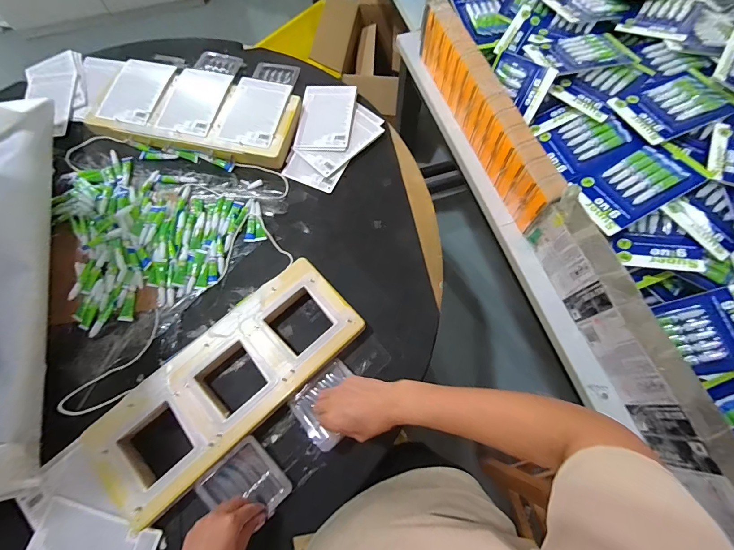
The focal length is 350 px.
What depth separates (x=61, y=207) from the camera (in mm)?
673

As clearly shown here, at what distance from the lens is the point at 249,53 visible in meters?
0.839

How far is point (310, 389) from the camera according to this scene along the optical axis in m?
0.551

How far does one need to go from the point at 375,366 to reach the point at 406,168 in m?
0.414

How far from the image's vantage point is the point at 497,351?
1.536m

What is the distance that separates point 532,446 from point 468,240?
1.329 metres

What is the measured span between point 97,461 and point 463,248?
4.770ft

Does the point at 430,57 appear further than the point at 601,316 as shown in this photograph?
Yes

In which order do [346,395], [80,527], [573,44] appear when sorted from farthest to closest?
[573,44] > [80,527] > [346,395]

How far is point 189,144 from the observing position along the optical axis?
27.94 inches

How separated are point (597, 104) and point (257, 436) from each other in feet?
2.596

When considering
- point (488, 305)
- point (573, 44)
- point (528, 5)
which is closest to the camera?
point (573, 44)

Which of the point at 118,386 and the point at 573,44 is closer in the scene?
the point at 118,386

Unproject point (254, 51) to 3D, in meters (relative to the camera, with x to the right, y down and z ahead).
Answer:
(-0.275, -0.546, 0.845)

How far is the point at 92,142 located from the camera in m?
0.743

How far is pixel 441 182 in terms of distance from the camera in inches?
55.95

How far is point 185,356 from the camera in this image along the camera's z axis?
1.813 feet

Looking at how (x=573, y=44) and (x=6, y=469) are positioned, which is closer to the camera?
(x=6, y=469)

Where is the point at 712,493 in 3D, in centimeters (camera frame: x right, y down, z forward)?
(44.8, 28.4, 44.8)

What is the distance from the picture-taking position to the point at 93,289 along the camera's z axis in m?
0.609

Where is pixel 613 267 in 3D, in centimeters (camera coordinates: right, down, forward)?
(37.8, -1.1, 53.0)

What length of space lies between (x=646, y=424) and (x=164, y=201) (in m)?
0.906

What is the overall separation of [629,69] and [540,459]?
67.7cm
